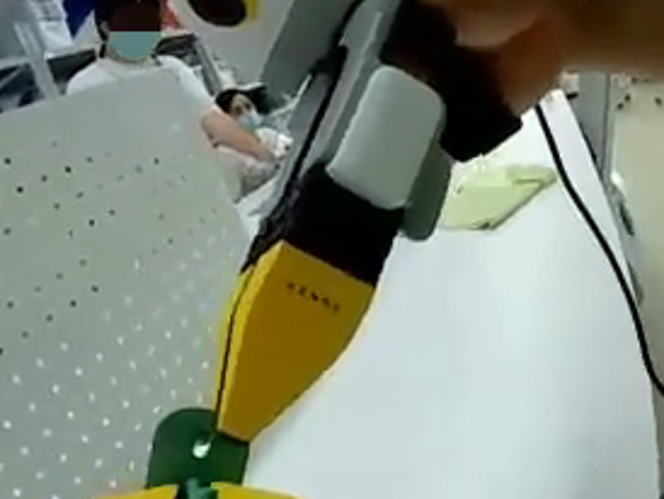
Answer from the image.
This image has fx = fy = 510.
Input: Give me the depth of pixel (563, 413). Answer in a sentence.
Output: The camera sees pixel (563, 413) at a depth of 14.6 in.
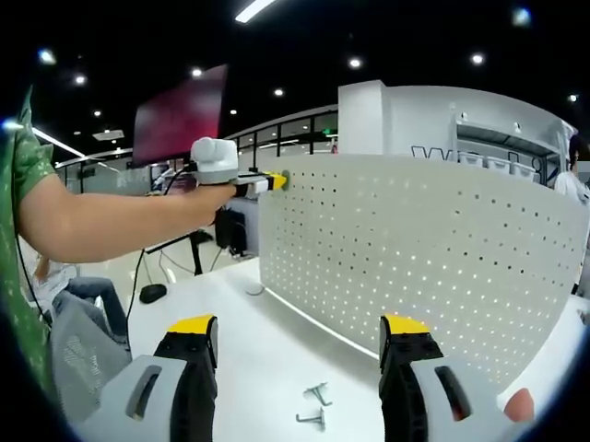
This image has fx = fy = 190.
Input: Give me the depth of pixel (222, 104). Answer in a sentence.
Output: The camera sees pixel (222, 104) at a depth of 21.0 in.
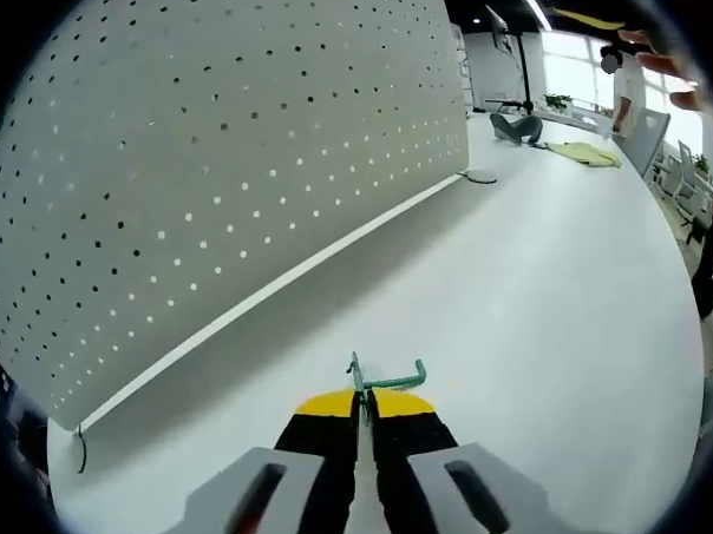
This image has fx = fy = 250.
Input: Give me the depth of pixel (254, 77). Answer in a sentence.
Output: The camera sees pixel (254, 77) at a depth of 5.4 in.
